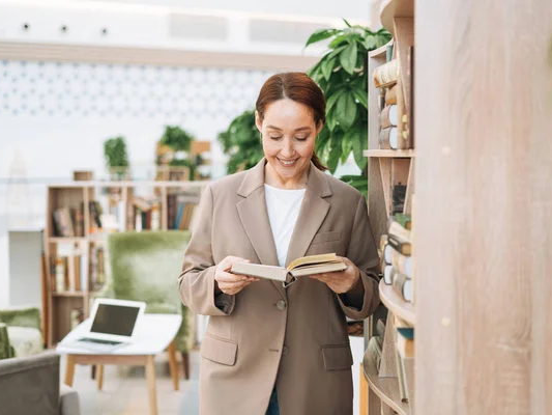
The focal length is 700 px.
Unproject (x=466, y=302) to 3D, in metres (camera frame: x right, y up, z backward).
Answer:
(0.40, -0.20, -1.45)

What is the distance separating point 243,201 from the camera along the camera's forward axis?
6.98 ft

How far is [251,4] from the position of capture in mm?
9261

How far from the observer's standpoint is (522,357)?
1456mm

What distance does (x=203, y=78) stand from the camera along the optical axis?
11364 millimetres

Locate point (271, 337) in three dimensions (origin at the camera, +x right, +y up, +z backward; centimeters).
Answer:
(-1, -39, -206)

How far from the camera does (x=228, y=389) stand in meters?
2.09

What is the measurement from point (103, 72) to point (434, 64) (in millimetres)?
9986

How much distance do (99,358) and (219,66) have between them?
261 inches

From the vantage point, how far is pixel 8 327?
4743 mm

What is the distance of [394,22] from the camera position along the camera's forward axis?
1.92 m

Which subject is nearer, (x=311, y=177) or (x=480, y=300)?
(x=480, y=300)

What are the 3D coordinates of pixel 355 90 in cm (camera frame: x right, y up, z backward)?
(36, 52, -314)

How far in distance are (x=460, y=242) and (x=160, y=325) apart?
12.3 feet

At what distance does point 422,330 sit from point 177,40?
8.38 m

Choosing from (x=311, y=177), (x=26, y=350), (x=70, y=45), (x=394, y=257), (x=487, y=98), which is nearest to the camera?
(x=487, y=98)

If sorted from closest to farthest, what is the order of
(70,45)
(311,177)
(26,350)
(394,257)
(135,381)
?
1. (394,257)
2. (311,177)
3. (26,350)
4. (135,381)
5. (70,45)

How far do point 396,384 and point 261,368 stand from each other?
457mm

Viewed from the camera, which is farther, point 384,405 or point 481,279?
point 384,405

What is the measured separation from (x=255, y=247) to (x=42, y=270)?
460 centimetres

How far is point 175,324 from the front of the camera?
4973 mm

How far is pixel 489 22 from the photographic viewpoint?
143 centimetres

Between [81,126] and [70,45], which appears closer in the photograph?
[70,45]
